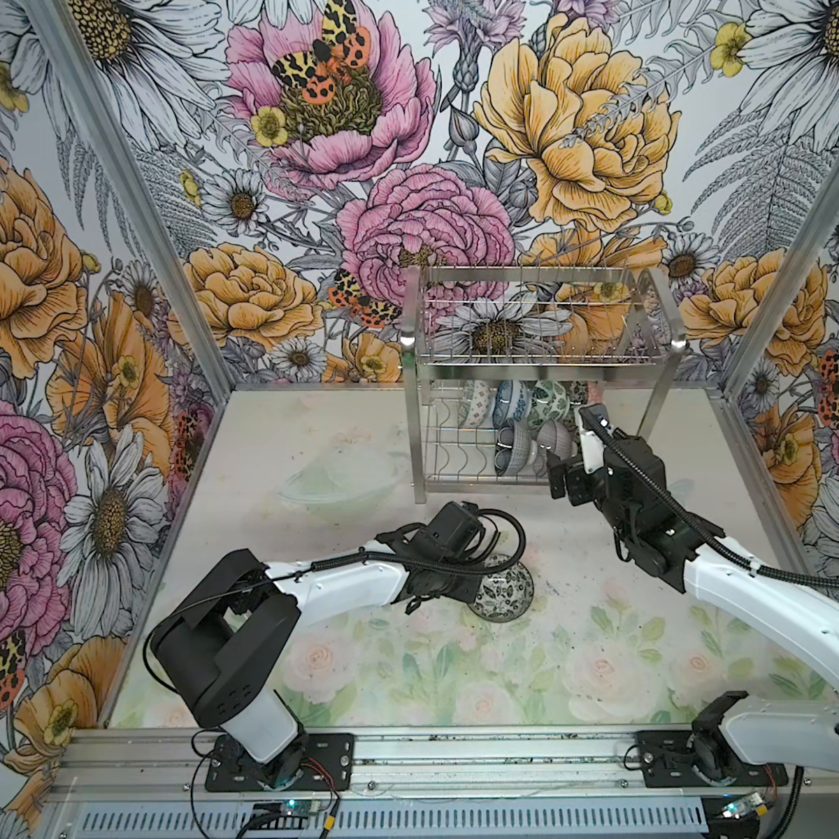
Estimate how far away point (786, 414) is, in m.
1.086
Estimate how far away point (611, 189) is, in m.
0.929
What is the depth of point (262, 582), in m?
0.497
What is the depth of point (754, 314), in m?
1.133
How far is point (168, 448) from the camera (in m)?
1.035
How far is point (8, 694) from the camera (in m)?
0.663
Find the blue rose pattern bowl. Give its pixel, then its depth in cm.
(501, 392), 114.4 cm
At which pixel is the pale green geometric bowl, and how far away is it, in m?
(476, 391), 1.040 m
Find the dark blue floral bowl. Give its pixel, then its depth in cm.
(503, 435), 106.1 cm
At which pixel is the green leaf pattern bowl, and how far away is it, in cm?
(552, 401), 104.3 cm
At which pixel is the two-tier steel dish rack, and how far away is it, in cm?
(503, 359), 122.1 cm
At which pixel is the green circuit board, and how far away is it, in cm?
(293, 807), 71.5 cm
